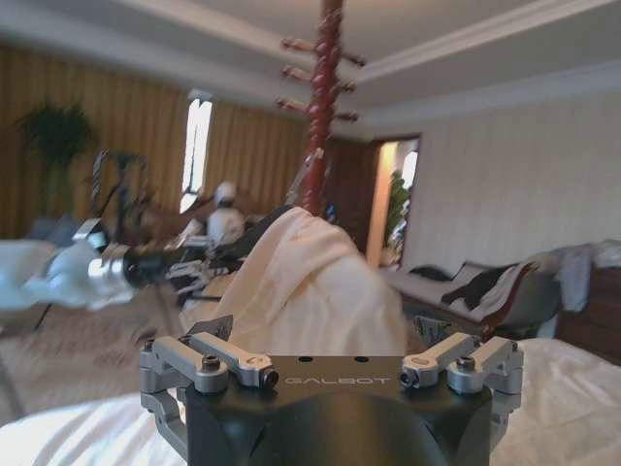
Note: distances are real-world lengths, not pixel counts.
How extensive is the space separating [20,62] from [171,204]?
7.125ft

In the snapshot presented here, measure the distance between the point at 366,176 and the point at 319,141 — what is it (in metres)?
4.621

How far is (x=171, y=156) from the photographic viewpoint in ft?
16.432

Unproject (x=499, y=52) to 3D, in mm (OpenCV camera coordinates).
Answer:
(1609, -1528, 3142)

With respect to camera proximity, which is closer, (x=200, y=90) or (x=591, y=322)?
(x=591, y=322)

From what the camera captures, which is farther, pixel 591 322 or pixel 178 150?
pixel 178 150

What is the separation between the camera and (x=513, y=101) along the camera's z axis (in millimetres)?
3844

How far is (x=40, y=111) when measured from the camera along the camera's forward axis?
3.884 metres

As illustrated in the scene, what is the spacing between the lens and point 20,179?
161.98 inches

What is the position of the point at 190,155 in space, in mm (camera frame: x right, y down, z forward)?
(-1564, -1082, 5125)

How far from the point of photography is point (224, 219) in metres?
2.954

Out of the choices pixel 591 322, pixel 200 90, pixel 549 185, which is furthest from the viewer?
pixel 200 90

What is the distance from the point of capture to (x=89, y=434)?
0.666 m

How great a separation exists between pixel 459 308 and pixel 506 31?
2.229 metres

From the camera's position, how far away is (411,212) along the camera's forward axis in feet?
16.166

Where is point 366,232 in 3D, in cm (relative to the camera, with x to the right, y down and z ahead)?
(91.1, -5.0, 579.6)

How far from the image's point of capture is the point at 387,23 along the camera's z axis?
10.480 feet

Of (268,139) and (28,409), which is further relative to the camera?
(268,139)

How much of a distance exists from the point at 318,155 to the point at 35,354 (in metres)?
2.147

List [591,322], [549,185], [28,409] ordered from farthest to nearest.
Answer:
[549,185] → [591,322] → [28,409]

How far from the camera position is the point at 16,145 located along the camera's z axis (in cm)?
406.2

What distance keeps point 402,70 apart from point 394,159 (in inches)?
76.96

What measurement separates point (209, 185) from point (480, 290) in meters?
3.668
